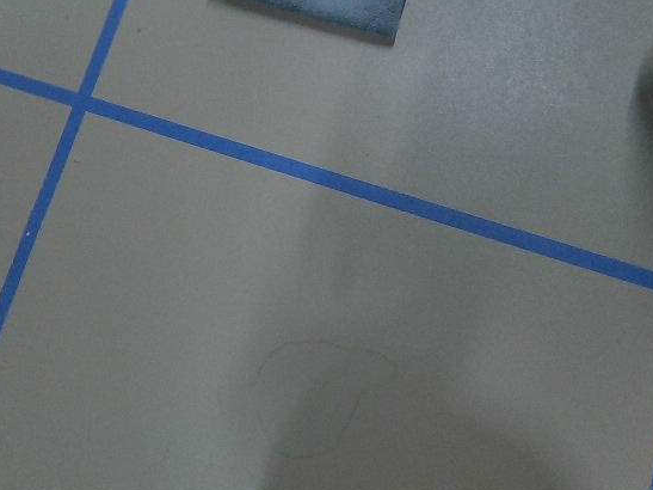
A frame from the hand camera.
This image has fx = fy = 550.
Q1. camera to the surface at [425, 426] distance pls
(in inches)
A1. 12.3 in.

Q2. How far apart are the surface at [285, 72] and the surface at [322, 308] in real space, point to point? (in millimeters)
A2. 148 mm.

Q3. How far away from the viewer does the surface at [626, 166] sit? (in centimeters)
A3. 30.7 cm.

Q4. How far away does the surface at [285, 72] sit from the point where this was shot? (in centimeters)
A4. 34.4 cm.

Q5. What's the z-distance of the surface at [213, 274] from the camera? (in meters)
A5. 0.340 m.

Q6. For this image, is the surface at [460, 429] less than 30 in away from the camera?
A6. Yes.

